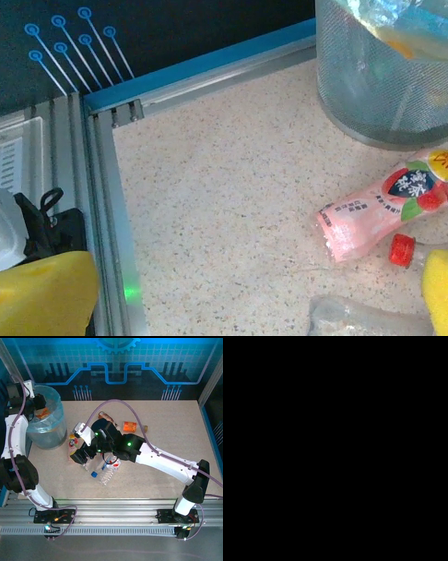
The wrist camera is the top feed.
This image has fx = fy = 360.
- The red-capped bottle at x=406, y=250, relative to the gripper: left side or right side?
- Right
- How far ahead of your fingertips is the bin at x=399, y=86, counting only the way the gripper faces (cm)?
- 28.2 centimetres
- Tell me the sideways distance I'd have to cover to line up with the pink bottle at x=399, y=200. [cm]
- Right 14.5 centimetres
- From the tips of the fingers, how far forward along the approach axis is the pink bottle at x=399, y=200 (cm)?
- 22.7 centimetres
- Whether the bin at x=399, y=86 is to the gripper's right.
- Yep
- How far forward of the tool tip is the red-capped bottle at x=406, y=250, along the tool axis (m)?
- 0.197 metres
